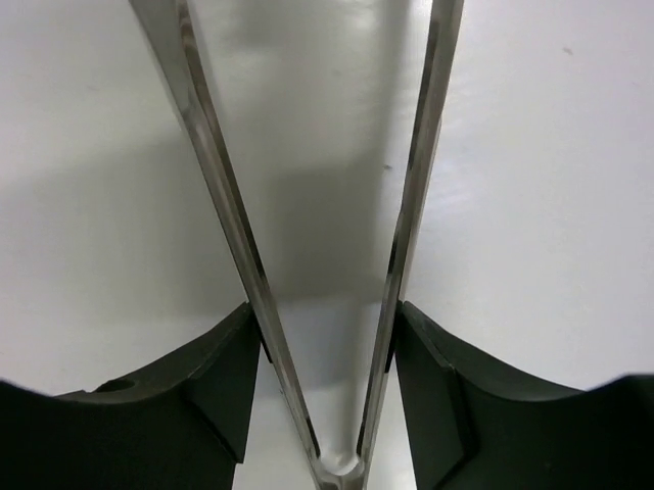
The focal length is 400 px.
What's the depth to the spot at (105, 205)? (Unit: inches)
That's 5 inches.
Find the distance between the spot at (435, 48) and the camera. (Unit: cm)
Around 12 centimetres.
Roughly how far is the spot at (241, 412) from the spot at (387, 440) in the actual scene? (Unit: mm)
It comes to 115 millimetres.
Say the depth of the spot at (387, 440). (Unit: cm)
I'd estimate 20 centimetres.
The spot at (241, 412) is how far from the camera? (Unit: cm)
Depth: 11 centimetres.
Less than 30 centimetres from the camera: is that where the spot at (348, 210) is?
yes
